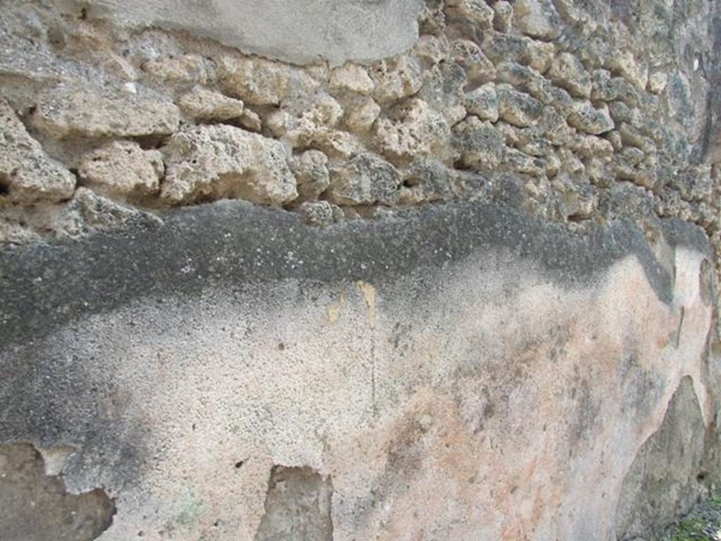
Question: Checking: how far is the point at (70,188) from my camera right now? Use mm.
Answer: Close to 1918mm.

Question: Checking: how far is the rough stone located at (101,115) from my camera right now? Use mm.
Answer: Close to 1946mm.

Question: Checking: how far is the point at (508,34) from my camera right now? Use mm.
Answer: Close to 2635mm.

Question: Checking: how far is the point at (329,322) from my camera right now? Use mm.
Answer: Close to 2202mm.

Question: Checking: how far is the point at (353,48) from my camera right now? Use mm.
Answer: Close to 2262mm.

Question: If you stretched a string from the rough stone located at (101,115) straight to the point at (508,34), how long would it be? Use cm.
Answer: Roughly 109.1cm.

